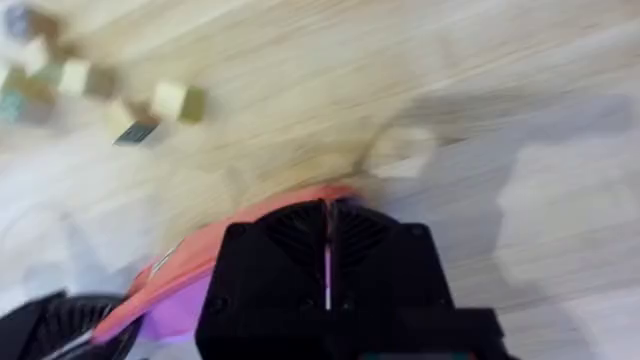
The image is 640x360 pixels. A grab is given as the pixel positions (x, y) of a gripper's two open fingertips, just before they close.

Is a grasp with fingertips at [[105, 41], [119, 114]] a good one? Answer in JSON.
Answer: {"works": false, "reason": "slips"}

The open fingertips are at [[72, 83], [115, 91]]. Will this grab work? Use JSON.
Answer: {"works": true}

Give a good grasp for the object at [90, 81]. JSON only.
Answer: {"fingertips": [[81, 116], [107, 46]]}

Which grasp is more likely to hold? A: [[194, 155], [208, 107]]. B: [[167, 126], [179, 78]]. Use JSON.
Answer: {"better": "B", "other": "finger_hits_object"}

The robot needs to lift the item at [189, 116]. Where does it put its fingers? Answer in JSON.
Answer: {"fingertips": [[180, 141], [191, 71]]}

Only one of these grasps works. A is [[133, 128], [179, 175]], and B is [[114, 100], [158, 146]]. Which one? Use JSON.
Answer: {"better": "B", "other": "finger_hits_object"}

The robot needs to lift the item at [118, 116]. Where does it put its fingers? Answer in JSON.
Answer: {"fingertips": [[125, 153], [144, 93]]}

